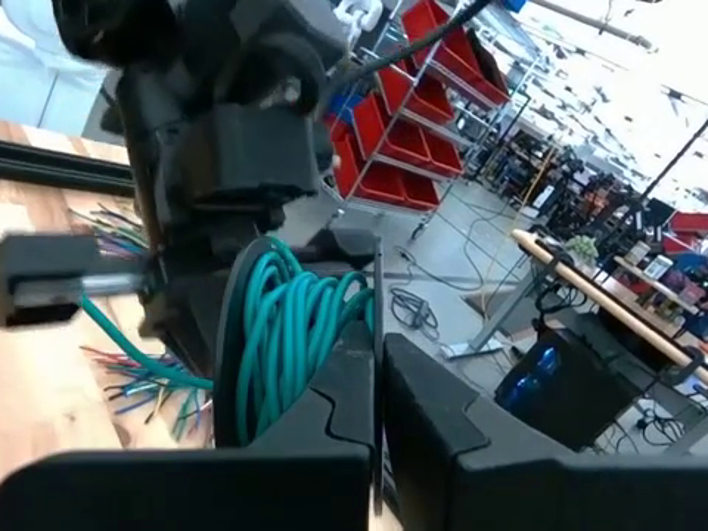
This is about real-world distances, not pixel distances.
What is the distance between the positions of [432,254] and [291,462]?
12.733 feet

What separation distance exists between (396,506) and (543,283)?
2.25m

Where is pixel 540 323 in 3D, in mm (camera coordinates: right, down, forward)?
(976, 306, 2549)

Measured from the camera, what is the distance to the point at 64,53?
163.6 centimetres

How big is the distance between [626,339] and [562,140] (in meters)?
3.13

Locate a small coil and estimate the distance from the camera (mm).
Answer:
[294,332], 111 mm

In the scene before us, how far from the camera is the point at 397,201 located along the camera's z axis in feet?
11.61

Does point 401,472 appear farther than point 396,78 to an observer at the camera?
No

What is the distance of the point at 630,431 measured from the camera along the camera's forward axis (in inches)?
99.55

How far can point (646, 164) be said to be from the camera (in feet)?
14.68

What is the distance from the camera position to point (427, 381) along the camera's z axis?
0.259 ft

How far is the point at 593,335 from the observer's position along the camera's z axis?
7.694 feet

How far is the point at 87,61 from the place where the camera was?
0.26 m

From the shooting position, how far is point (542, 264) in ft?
7.39

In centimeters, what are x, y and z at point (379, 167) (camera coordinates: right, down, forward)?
(17.7, -68.9, 337.9)

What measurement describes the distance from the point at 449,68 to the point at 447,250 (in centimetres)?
157.1

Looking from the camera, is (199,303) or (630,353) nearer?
(199,303)

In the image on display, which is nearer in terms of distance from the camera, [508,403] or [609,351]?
[609,351]
